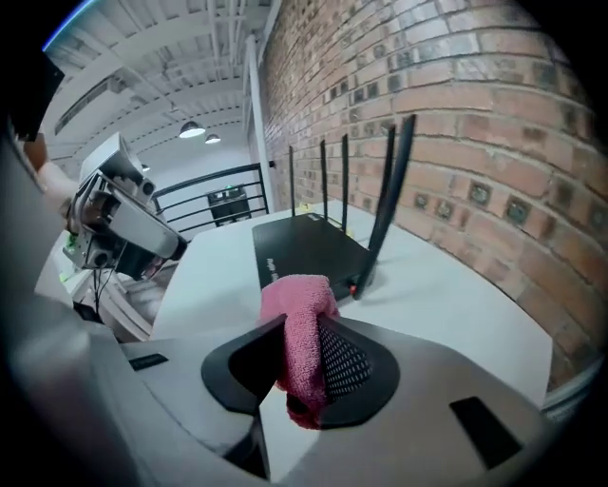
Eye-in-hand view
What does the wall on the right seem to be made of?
Bricks.
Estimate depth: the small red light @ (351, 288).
18.4 cm
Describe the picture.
A gripper holds a pink cloth in front of a black router with several antennas on a white table beside a wall, with another robotic device and part of a person's arm at the left.
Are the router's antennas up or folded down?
The router's antennas are sticking up.
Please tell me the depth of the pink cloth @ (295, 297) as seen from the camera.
10.4 cm
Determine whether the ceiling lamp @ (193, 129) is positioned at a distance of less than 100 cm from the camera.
nope
